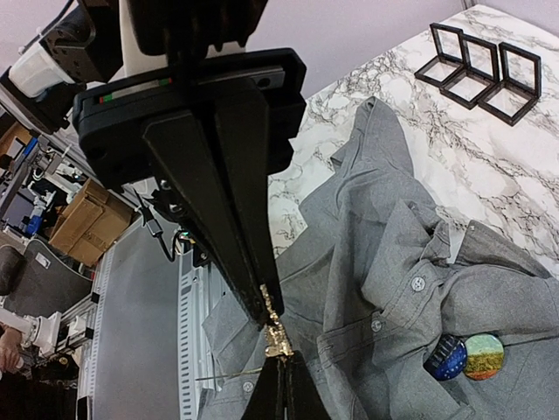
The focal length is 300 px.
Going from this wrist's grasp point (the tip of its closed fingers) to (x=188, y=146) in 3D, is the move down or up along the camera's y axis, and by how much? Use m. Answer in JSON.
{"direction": "up", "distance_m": 0.073}

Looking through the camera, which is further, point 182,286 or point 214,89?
point 182,286

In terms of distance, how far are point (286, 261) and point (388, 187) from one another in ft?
0.548

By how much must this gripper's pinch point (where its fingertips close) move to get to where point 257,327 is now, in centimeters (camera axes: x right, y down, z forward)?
(-3.1, 9.7, 26.2)

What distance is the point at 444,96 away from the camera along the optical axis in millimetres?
403

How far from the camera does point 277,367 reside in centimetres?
7.6

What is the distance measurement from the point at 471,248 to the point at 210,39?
0.897 feet

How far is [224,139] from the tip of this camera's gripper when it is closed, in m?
0.079

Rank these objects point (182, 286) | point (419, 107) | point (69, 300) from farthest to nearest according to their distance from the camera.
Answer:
point (69, 300) → point (182, 286) → point (419, 107)

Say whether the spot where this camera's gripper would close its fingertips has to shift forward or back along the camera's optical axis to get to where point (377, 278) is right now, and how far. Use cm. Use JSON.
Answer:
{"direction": "forward", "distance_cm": 16.9}

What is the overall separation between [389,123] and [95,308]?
85.7 cm

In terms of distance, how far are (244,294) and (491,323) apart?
0.731 ft

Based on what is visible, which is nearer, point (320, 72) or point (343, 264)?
point (343, 264)

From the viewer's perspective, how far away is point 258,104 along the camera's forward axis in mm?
104

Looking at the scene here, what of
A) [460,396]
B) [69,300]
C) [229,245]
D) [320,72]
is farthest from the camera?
[69,300]

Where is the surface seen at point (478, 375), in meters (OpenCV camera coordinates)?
(0.178, 0.150, 0.199)

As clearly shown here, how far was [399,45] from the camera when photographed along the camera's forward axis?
0.539 m

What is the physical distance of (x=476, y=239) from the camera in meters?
0.235

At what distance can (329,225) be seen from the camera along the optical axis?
1.228ft

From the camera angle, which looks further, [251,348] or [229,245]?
[251,348]

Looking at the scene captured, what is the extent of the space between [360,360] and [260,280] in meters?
0.227

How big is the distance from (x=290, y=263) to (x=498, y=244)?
25.9 centimetres

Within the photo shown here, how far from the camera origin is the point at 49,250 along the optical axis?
129.0cm

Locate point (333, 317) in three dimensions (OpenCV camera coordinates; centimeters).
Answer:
(4.9, 10.2, 26.5)

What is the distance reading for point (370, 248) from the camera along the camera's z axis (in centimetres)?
31.3

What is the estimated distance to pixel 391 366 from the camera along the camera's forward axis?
0.801 feet

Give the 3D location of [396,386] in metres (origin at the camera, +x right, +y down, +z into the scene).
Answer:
(0.106, 0.162, 0.225)
